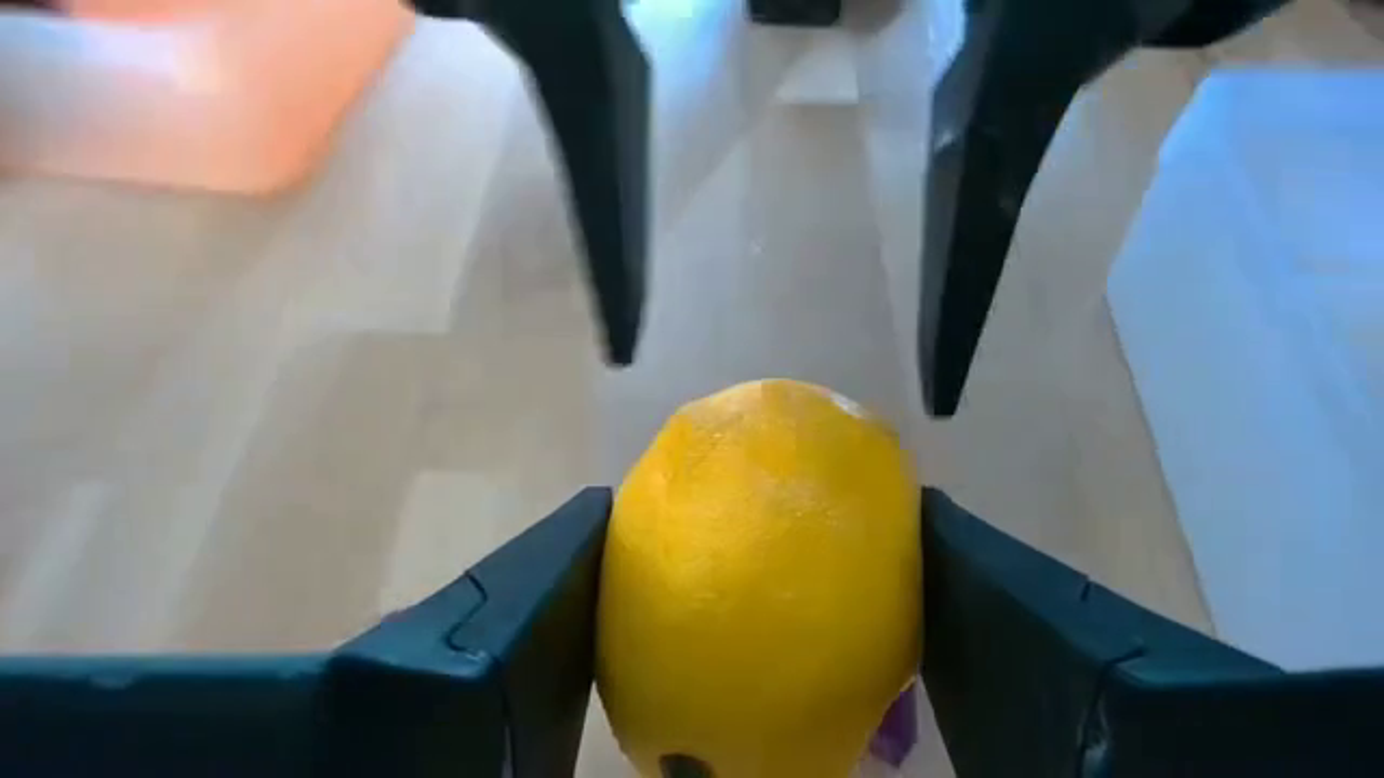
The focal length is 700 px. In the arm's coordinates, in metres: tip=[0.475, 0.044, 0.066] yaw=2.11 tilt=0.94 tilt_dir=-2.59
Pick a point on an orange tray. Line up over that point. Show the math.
Orange tray: at (206, 98)
Spot straight below the gripper: (763, 518)
Error right in the picture ≈ -0.168 m
Error up in the picture ≈ 0.158 m
Picture right, in the arm's axes = (cos(yaw), sin(yaw)) = (cos(2.11), sin(2.11)) = (-0.513, 0.858)
Picture up, in the arm's axes = (-sin(yaw), cos(yaw)) = (-0.858, -0.513)
Move = error right × picture right + error up × picture up = -0.168 × (-0.513, 0.858) + 0.158 × (-0.858, -0.513) = (-0.049, -0.225) m
Target = tip + move = (0.475, 0.044) + (-0.049, -0.225) = (0.426, -0.181) m
Distance to move = √((-0.049)² + (-0.225)²) = 0.230 m
Lined up to begin with (within 0.02 m)? 0.230 ≥ 0.02, so no
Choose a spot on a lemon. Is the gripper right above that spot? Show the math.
Lemon: at (755, 567)
Spot straight below the gripper: (763, 518)
Error right in the picture ≈ -0.003 m
Error up in the picture ≈ -0.017 m
Picture right, in the arm's axes = (cos(yaw), sin(yaw)) = (cos(2.11), sin(2.11)) = (-0.513, 0.858)
Picture up, in the arm's axes = (-sin(yaw), cos(yaw)) = (-0.858, -0.513)
Move = error right × picture right + error up × picture up = -0.003 × (-0.513, 0.858) + (-0.017) × (-0.858, -0.513) = (0.016, 0.006) m
Target = tip + move = (0.475, 0.044) + (0.016, 0.006) = (0.491, 0.050) m
Distance to move = √(0.016² + 0.006²) = 0.017 m
Lined up (within 0.02 m)? 0.017 < 0.02, so yes
